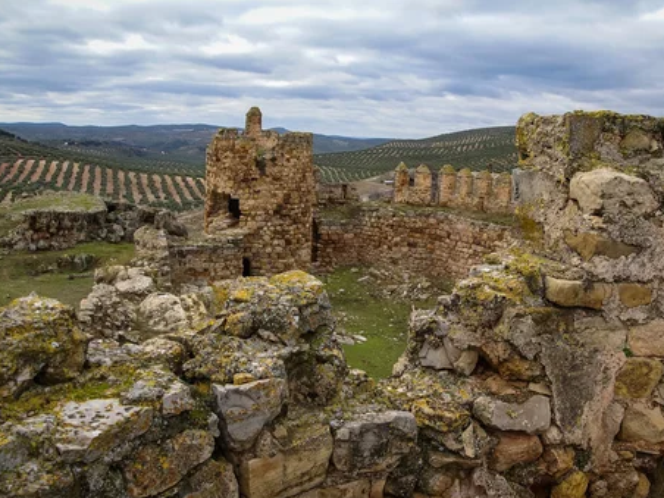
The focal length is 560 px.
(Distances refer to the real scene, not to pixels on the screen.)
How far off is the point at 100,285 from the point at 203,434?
16.4 ft

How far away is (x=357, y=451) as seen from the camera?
9.39ft

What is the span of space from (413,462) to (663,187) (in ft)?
7.01

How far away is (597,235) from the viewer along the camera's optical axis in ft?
10.4

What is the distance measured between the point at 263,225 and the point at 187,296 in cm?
741

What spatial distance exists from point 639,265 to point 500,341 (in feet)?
3.07

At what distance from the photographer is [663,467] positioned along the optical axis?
137 inches

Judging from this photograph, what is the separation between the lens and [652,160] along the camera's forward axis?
3293 mm

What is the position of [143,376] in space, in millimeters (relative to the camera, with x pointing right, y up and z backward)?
(-858, -583, -2560)

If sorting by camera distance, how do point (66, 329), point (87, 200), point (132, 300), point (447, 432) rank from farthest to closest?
1. point (87, 200)
2. point (132, 300)
3. point (447, 432)
4. point (66, 329)

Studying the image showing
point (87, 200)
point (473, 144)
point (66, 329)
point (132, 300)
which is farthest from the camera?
point (473, 144)

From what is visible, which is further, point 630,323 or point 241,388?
point 630,323

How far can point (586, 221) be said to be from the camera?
323 cm

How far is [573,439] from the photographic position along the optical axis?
324 cm

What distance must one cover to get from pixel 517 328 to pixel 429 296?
916 centimetres

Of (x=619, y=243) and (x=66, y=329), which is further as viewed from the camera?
(x=619, y=243)

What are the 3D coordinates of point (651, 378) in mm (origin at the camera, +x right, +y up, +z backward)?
(1949, -788, -3319)

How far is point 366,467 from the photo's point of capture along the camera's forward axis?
290 centimetres

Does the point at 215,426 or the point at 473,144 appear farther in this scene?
the point at 473,144

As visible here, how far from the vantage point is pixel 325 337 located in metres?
3.16

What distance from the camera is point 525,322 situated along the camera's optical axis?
318cm

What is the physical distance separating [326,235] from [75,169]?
41832mm

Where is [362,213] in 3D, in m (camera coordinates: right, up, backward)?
(0.78, 0.91, -14.35)
